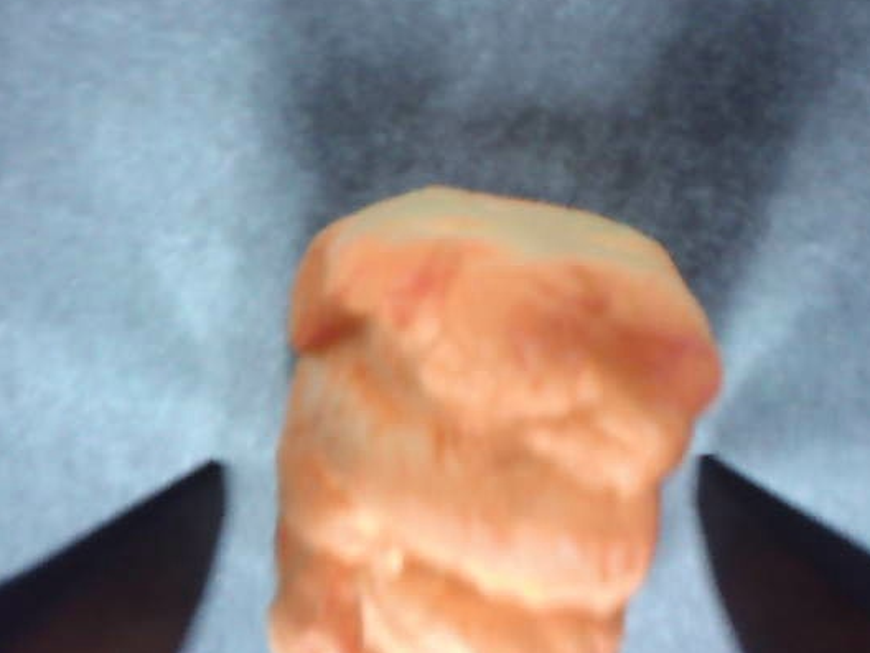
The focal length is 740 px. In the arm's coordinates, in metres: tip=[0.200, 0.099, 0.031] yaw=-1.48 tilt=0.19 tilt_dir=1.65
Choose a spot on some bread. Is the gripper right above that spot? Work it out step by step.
Bread: at (495, 455)
Spot straight below the gripper: (464, 481)
Gap right in the image ≈ 0.008 m
Gap up in the image ≈ 0.024 m
Image right, in the arm's axes = (cos(yaw), sin(yaw)) = (cos(-1.48), sin(-1.48)) = (0.091, -0.996)
Image up, in the arm's axes = (-sin(yaw), cos(yaw)) = (0.996, 0.091)
Move = gap right × image right + gap up × image up = 0.008 × (0.091, -0.996) + 0.024 × (0.996, 0.091) = (0.025, -0.006) m
New position = tip + move = (0.200, 0.099) + (0.025, -0.006) = (0.225, 0.093) m
Length of the move = √(0.025² + (-0.006)²) = 0.026 m
Lined up (within 0.02 m)? 0.026 ≥ 0.02, so no
